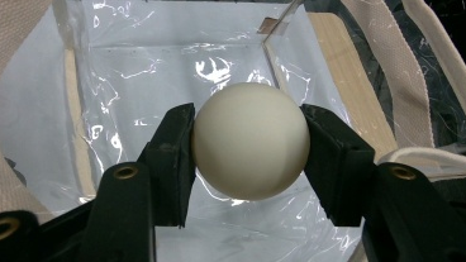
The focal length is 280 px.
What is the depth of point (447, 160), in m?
0.130
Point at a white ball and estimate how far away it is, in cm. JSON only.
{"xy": [250, 136], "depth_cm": 8.2}
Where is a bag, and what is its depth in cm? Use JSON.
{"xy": [88, 52], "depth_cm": 29.7}
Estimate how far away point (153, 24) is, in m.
0.336
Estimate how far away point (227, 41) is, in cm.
36.4
